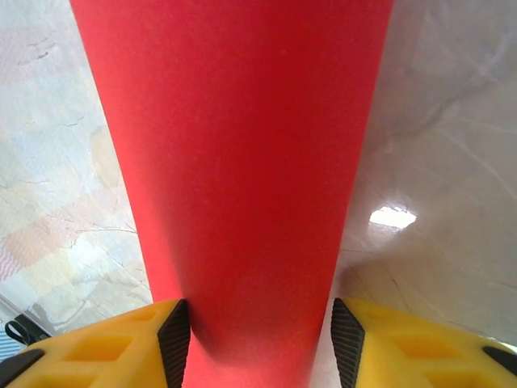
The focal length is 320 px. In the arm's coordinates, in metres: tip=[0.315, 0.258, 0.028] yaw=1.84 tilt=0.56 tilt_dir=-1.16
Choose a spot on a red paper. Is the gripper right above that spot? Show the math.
Red paper: pixel (241, 162)
Where the gripper would land: (259, 314)
Gap right in the picture: about -0.003 m
Gap up in the picture: about 0.049 m
Picture right, in the arm's axes = (cos(yaw), sin(yaw)) = (cos(1.84), sin(1.84)) = (-0.266, 0.964)
Picture up, in the arm's axes = (-sin(yaw), cos(yaw)) = (-0.964, -0.266)
Move = gap right * picture right + gap up * picture up = -0.003 * (-0.266, 0.964) + 0.049 * (-0.964, -0.266) = (-0.046, -0.016) m
New position = tip + move = (0.315, 0.258) + (-0.046, -0.016) = (0.269, 0.242) m
Distance to move = sqrt((-0.046)^2 + (-0.016)^2) = 0.049 m
Lined up (within 0.02 m)? 0.049 >= 0.02, so no
